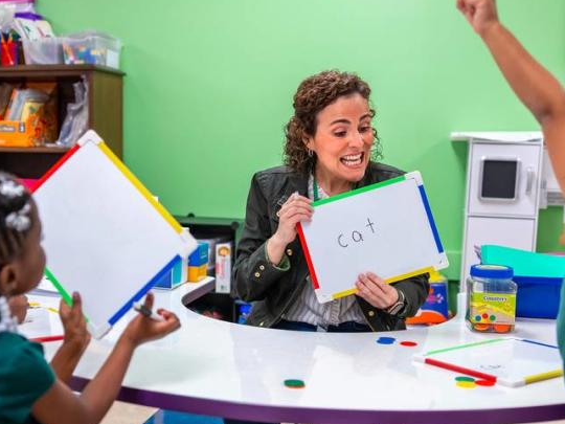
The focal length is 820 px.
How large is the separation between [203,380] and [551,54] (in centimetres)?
275

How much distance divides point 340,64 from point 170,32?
2.75 ft

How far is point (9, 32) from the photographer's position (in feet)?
12.6

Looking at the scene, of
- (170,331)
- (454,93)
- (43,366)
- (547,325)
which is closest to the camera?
(43,366)

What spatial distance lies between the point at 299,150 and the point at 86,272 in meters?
0.79

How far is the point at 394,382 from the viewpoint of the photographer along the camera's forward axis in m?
1.41

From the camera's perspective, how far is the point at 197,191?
401 centimetres

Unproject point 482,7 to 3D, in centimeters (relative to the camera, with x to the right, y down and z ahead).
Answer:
(29, -30, 122)

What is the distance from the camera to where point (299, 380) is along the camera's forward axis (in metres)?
1.40

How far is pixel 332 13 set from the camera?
3783mm

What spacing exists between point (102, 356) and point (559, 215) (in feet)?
8.65

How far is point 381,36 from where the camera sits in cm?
374

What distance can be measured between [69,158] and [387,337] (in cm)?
75

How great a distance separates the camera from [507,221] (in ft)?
11.3

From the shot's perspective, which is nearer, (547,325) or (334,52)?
(547,325)

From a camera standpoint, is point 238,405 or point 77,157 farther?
point 77,157

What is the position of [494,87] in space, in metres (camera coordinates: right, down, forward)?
(0.92, -0.54, 3.66)

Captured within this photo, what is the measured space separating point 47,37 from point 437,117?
1880 mm

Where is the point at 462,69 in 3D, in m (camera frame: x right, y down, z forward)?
(0.79, -0.62, 3.68)

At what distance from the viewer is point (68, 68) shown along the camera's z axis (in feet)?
12.1

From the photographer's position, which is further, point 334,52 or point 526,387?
point 334,52

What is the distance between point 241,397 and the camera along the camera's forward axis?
129 cm

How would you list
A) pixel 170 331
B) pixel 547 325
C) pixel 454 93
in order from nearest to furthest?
1. pixel 170 331
2. pixel 547 325
3. pixel 454 93
